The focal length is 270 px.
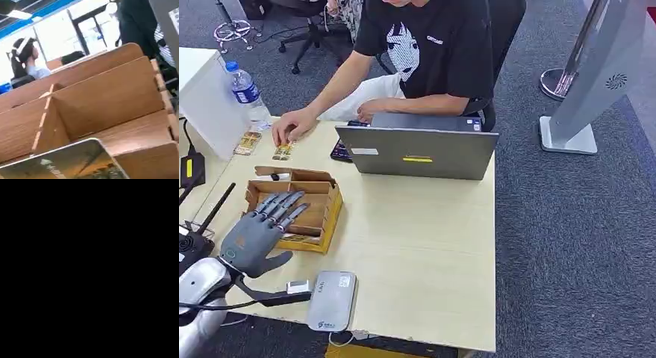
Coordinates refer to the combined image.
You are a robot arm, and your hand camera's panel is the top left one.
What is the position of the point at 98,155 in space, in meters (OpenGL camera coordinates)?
(0.003, -0.028, -0.115)

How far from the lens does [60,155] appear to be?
114 mm

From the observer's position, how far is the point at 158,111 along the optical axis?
0.25 metres

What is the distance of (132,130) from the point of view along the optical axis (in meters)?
0.24

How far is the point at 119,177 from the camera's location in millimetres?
127

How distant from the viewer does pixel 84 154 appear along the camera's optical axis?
114 millimetres

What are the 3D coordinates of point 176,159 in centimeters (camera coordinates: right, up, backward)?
(4.6, -3.8, -15.4)

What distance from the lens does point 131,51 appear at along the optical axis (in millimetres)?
266

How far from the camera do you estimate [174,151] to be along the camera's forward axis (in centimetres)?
15.3

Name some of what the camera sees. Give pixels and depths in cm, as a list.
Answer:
- card (69,171): 12.2 cm

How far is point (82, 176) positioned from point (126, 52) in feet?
0.55

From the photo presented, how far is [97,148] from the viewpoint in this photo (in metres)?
0.11
